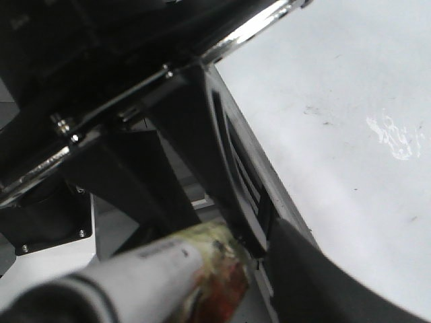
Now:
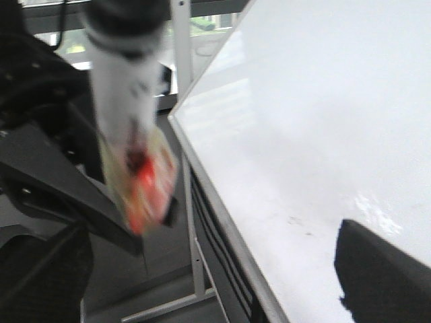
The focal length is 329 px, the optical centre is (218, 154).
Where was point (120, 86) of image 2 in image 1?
moved
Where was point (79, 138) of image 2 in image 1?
moved
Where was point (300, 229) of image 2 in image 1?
[316, 119]
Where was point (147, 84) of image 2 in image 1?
moved
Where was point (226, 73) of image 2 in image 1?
out of view
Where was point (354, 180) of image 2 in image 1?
[388, 60]
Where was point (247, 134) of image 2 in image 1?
hidden
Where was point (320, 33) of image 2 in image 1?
out of view
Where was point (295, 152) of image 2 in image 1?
[319, 34]
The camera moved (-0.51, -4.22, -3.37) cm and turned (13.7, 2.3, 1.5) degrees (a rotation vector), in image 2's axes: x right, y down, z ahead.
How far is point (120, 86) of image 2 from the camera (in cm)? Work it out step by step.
In image 1: it moved, so can't triangulate
Depth ≈ 9.0 cm
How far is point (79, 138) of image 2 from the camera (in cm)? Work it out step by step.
In image 1: it moved, so can't triangulate
Depth ≈ 18.1 cm
